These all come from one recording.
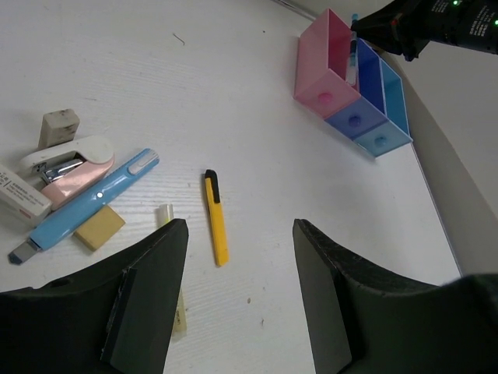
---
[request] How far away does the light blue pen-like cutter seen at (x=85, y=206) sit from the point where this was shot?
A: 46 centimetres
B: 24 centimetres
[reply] B
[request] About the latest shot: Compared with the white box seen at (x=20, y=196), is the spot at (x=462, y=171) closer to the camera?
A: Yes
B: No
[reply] B
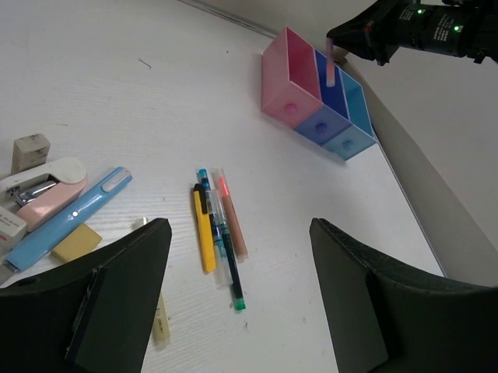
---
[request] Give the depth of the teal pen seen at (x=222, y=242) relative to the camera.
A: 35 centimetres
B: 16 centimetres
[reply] A
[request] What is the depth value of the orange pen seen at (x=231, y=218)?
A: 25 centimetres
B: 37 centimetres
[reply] B
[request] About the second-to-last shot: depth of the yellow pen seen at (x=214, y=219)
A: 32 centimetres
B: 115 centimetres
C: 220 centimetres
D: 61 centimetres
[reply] A
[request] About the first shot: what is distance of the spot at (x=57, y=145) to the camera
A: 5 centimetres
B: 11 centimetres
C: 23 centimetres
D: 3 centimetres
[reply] C
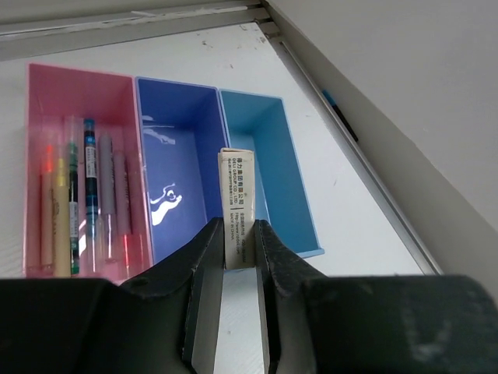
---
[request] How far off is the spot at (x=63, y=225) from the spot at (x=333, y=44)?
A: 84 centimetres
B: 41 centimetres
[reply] B
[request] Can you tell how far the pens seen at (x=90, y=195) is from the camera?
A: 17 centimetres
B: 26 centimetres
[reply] B
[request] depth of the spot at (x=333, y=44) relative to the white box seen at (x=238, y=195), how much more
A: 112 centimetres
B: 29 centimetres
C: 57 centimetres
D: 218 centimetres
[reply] B
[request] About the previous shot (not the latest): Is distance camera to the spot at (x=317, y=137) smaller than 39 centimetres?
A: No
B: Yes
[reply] A
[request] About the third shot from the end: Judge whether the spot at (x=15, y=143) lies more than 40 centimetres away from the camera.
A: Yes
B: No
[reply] B
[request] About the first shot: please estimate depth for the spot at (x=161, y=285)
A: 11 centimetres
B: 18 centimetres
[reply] A
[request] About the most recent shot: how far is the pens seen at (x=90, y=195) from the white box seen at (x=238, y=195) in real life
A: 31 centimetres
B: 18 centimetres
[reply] B
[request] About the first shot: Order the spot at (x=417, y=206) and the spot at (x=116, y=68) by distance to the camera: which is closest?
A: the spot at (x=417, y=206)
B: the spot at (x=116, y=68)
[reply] B
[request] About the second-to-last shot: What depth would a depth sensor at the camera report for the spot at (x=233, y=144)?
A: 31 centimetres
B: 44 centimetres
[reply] B
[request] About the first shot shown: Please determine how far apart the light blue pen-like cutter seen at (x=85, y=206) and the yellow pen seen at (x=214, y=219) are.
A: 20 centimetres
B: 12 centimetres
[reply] B
